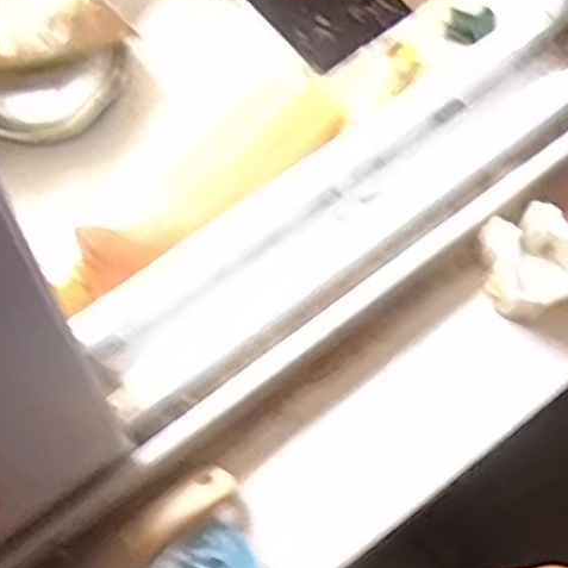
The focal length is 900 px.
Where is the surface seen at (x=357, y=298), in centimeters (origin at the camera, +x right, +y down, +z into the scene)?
(3.9, 0.8, 48.0)

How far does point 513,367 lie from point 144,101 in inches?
53.43

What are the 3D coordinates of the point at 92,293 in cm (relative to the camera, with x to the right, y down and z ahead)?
(-10.5, 0.6, 49.2)

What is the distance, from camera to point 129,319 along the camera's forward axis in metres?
0.468

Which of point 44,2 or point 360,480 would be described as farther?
point 44,2

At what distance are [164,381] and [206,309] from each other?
46mm

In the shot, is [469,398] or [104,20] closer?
[469,398]

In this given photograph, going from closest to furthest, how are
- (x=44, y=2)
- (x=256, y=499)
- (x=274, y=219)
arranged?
(x=256, y=499) < (x=274, y=219) < (x=44, y=2)

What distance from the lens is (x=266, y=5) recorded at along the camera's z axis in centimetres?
183.3

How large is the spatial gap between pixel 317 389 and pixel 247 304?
0.063 meters

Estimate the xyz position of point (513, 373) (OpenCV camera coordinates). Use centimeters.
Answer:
(12.4, 4.8, 48.2)

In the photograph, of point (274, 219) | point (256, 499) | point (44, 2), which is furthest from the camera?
point (44, 2)

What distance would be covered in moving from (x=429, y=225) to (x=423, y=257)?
0.028 m

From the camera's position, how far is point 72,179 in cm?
167.5

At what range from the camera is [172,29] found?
1.859 metres

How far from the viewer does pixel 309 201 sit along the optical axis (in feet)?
1.631

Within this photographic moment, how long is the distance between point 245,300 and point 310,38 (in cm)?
139.9

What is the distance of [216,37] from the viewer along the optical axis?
183.4cm

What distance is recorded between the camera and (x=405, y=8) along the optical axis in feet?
6.167

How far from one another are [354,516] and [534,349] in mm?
133

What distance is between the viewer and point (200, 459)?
43.5 centimetres

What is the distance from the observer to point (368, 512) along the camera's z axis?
0.457 m

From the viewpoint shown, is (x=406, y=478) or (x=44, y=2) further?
(x=44, y=2)
